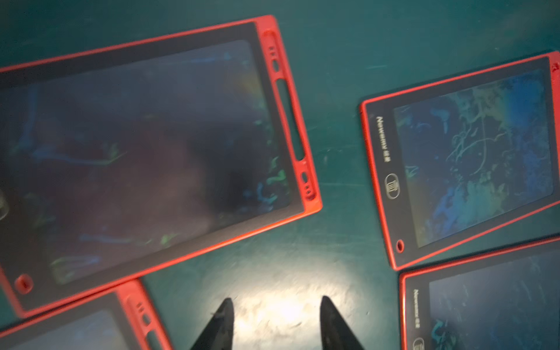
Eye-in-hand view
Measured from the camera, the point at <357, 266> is 17.2cm away.
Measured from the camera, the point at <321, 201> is 16.2cm away.
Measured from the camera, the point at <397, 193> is 17.3cm away.
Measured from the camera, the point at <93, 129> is 13.1cm away.
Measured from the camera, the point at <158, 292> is 14.7cm away.
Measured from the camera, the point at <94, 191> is 13.4cm away.
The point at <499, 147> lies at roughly 18.9cm from the camera.
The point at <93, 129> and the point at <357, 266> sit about 22.3cm from each other.
